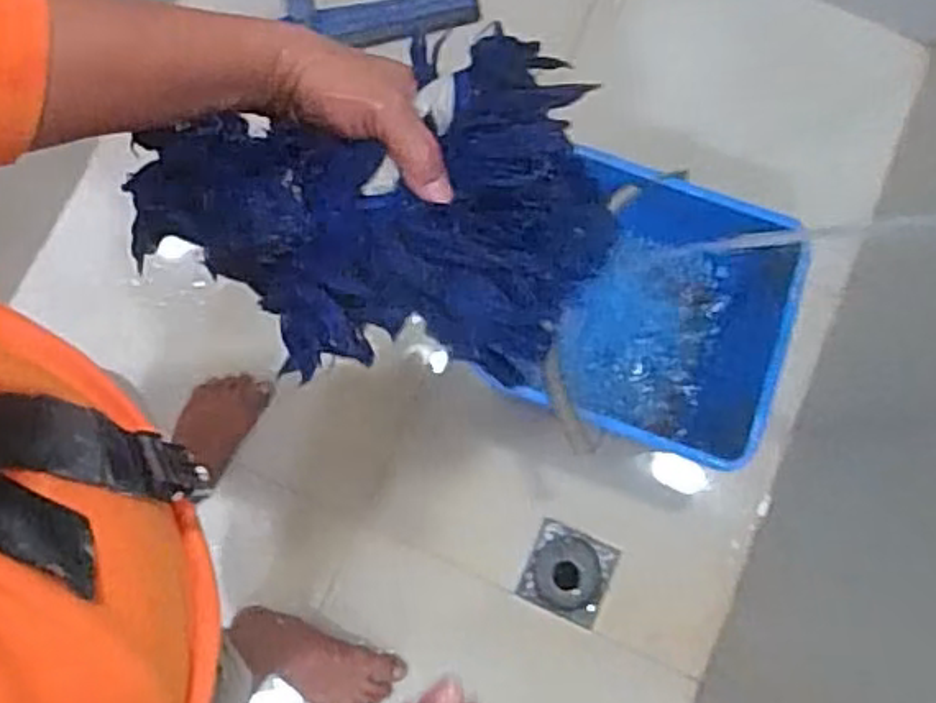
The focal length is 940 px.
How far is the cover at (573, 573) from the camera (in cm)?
132.3
